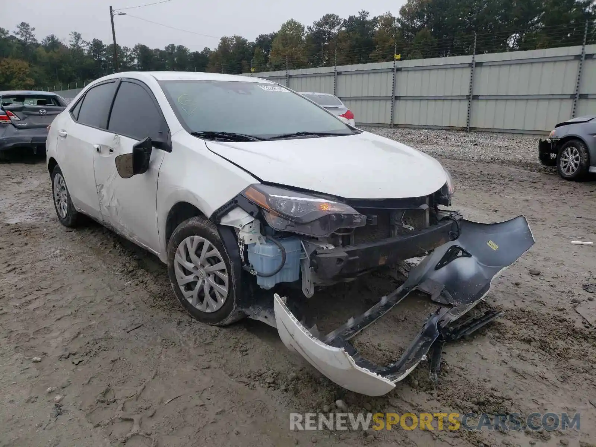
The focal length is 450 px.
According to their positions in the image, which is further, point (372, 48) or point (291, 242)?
point (372, 48)

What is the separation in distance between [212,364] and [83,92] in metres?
3.52

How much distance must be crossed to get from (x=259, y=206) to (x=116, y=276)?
6.97 ft

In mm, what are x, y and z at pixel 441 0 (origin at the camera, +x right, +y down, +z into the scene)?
(14467, -22365, 45531)

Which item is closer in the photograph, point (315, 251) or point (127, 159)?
point (315, 251)

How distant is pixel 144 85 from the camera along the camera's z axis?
3654mm

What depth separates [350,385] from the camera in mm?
2246

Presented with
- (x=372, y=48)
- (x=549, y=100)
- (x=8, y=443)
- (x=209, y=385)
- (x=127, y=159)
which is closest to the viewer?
(x=8, y=443)

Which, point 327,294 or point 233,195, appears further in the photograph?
point 327,294

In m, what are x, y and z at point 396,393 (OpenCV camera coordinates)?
(0.55, 0.94, 2.51)

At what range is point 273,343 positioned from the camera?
2.96 meters

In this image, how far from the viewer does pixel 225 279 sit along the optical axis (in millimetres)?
2812

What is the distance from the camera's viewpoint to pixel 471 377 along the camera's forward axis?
263 centimetres

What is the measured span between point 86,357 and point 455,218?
2605 mm

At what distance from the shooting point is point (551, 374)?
8.73 ft

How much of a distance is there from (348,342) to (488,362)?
2.82ft

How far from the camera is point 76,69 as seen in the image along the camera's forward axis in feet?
236

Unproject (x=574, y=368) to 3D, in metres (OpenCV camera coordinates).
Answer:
(1.66, 0.87, 2.71)

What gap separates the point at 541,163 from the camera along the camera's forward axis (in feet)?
30.4

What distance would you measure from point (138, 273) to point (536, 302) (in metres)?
3.34

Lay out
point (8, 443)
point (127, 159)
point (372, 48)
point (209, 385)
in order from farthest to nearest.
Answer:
point (372, 48) > point (127, 159) > point (209, 385) > point (8, 443)

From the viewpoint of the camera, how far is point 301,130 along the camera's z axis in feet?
11.6

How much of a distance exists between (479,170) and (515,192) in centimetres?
211
